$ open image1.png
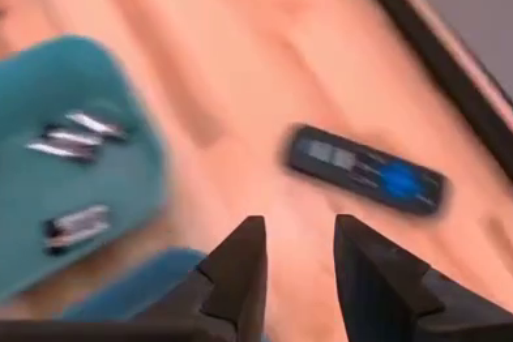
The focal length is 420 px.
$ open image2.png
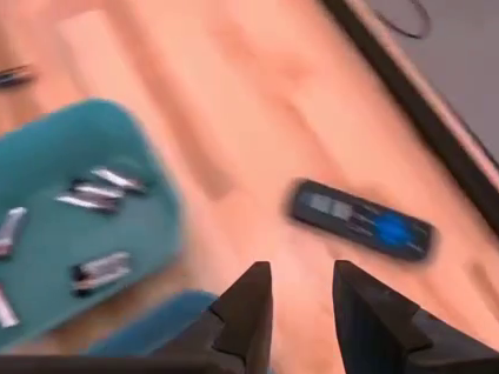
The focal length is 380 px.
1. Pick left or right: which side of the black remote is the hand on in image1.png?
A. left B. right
A
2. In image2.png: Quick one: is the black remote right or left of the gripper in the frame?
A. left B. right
B
